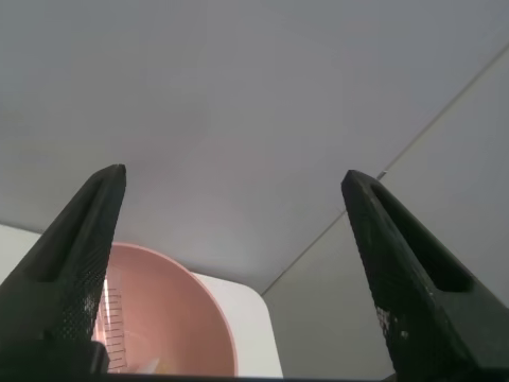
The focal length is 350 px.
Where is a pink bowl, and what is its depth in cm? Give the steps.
Pixel: (177, 330)
Edge pixels: (124, 319), (215, 301)
Span in pixels = sqrt((215 - 124)^2 + (319 - 301)^2) = 93 px
True span ≈ 7.3 cm
Depth = focal length * true span / span in pixels = 350 * 7.3 / 93 = 27.5 cm
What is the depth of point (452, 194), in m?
0.337
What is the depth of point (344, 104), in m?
0.262
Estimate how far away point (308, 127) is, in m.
0.273
